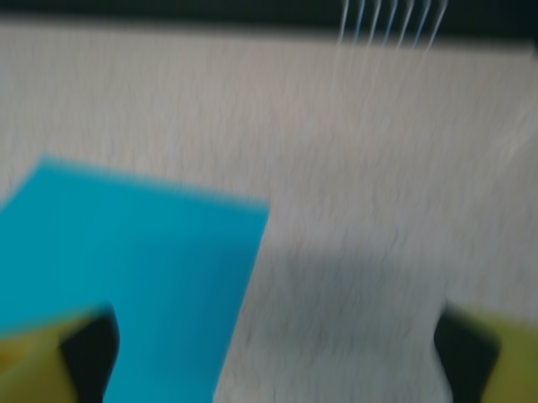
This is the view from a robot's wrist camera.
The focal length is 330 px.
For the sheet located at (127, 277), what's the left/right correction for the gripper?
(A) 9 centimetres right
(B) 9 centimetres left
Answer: (B) 9 centimetres left
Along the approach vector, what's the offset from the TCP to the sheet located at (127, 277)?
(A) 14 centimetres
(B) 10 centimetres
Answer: (B) 10 centimetres
